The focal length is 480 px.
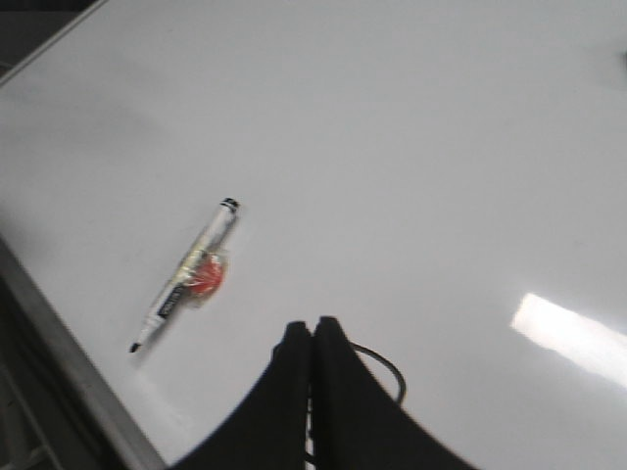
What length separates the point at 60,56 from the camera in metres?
0.63

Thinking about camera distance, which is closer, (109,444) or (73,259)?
(109,444)

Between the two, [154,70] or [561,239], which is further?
[154,70]

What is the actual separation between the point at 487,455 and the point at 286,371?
23.2 cm

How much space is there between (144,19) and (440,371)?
559 millimetres

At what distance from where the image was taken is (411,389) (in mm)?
300

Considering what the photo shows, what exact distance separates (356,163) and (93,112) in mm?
331

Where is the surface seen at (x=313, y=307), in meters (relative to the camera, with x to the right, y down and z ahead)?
(-0.003, 0.061, 0.350)

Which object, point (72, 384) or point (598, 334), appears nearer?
point (598, 334)

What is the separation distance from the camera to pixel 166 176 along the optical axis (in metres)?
0.46

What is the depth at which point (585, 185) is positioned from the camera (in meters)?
0.33

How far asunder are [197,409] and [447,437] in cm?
17.1

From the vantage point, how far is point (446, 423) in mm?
285

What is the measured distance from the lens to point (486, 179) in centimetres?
35.3

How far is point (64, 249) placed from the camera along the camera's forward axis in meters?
0.45

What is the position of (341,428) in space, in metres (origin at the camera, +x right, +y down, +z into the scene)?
(0.004, 0.030, 0.071)

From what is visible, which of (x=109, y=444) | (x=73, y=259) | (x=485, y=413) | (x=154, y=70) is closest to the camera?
(x=485, y=413)

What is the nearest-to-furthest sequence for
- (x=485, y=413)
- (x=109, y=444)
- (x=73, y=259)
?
(x=485, y=413), (x=109, y=444), (x=73, y=259)

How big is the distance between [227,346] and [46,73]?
0.48 meters

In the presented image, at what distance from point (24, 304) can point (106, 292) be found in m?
0.07

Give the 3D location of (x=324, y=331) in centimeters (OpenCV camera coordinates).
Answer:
(0.2, 2.4, 10.6)

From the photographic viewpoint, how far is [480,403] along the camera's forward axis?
0.932 feet

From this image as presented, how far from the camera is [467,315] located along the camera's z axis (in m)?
0.31
